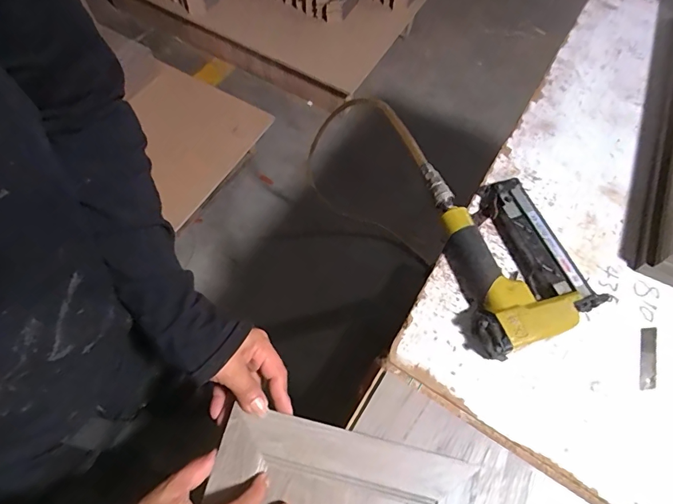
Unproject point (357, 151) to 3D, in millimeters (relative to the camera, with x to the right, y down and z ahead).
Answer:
(77, -361, 1540)

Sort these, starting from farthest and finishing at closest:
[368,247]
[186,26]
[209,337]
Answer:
1. [186,26]
2. [368,247]
3. [209,337]

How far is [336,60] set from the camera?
159.3 cm

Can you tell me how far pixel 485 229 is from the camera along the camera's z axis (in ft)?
1.737

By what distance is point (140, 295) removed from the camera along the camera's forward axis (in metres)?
0.368

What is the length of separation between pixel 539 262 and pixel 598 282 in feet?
0.271

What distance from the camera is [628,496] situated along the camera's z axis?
0.405 m

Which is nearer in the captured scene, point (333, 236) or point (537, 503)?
point (537, 503)

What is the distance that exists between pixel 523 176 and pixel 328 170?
1072 mm

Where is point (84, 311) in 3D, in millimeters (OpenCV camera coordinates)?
(-191, 45, 327)

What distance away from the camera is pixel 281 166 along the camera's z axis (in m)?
1.645

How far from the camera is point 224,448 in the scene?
1.255 ft

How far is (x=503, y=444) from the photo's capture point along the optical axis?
1.379ft

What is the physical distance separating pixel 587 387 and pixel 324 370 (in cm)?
96.2

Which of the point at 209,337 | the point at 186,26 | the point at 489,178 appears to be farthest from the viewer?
the point at 186,26

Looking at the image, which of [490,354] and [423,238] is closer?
[490,354]

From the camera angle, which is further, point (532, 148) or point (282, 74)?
point (282, 74)

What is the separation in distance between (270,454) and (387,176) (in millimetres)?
1203

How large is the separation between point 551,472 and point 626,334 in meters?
0.181

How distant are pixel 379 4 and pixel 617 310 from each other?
1480 mm

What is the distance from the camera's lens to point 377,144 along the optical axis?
4.904ft

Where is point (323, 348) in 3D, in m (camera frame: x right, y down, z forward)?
(-0.042, 0.306, 1.358)

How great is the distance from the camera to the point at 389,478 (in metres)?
0.383
